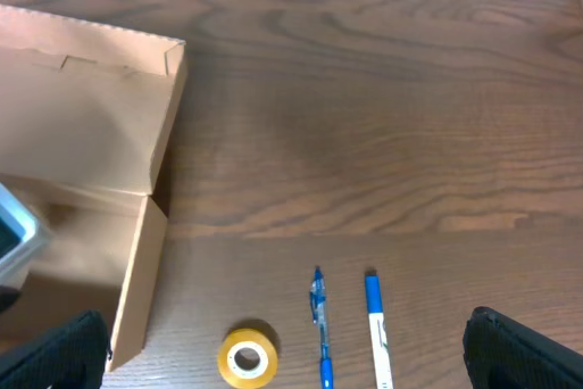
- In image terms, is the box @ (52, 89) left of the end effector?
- yep
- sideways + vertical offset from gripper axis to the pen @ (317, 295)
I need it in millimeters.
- 34 millimeters right, then 177 millimeters down
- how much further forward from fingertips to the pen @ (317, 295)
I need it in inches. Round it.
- 9 inches
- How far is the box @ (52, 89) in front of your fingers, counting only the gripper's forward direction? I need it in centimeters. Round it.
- 26 centimeters
